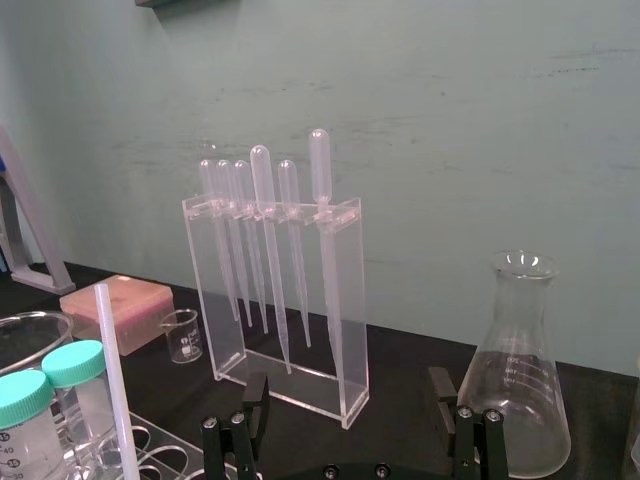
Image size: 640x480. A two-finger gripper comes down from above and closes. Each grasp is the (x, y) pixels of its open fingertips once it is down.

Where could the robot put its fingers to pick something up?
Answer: [[156, 348], [210, 332]]

